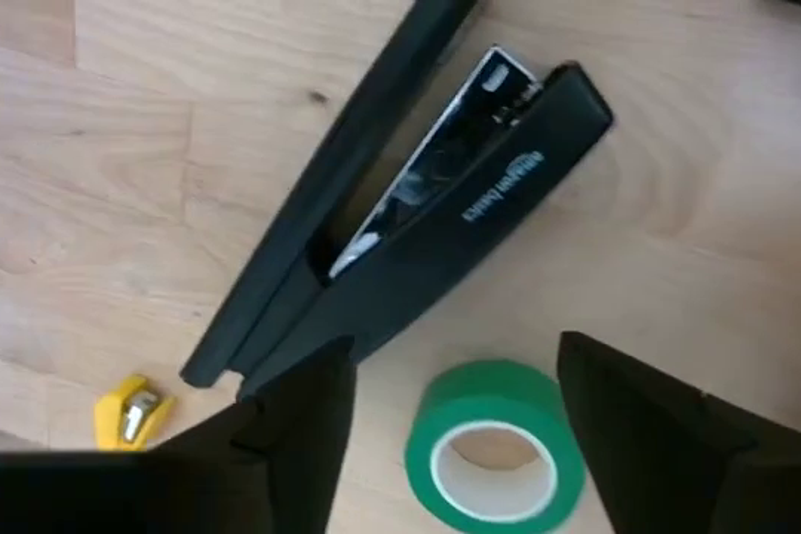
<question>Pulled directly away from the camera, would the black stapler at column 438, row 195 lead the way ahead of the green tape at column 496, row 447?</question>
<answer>no</answer>
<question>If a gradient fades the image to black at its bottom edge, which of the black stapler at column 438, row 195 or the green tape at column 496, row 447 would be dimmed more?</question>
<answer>the green tape</answer>
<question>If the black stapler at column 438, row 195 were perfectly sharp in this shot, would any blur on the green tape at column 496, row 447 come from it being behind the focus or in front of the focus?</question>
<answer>behind the focus</answer>
